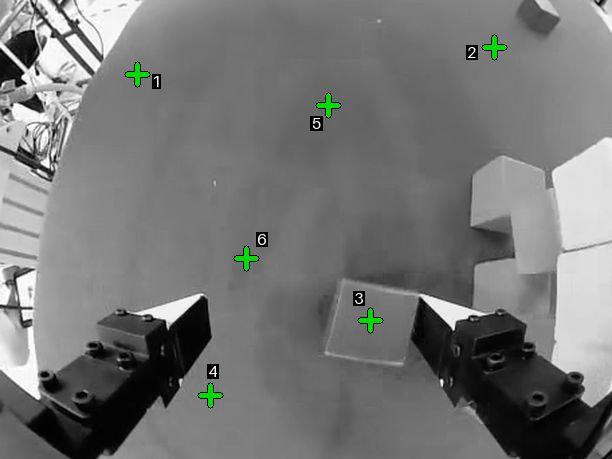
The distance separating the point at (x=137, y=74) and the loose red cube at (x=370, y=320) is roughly 21.9 centimetres.
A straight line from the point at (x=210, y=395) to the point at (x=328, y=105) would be 16.9 centimetres long.
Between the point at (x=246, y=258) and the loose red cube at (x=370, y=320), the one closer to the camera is the loose red cube at (x=370, y=320).
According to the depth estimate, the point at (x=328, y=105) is 14.5 centimetres from the camera.
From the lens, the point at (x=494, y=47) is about 14.9 centimetres away.
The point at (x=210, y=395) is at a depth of 12.3 centimetres.
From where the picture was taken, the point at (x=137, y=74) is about 16.1 centimetres away.
